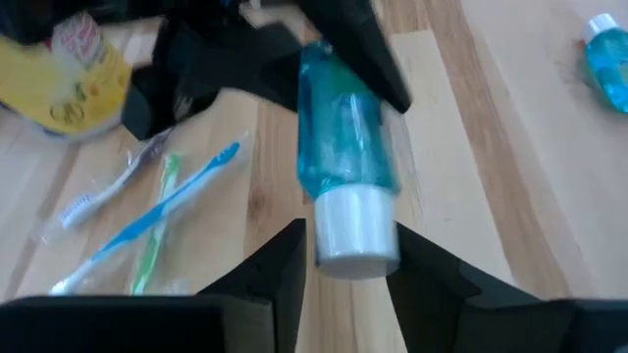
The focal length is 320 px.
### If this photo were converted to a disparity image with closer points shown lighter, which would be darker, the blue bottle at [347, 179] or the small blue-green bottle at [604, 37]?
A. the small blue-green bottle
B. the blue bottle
A

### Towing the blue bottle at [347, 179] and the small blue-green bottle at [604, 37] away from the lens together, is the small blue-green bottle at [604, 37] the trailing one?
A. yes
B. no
B

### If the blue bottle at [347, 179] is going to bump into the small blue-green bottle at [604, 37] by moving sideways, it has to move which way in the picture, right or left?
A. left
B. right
B

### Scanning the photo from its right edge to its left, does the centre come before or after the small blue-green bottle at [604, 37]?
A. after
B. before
A

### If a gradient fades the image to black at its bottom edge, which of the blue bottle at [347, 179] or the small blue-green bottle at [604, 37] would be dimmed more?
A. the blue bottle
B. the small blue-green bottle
A

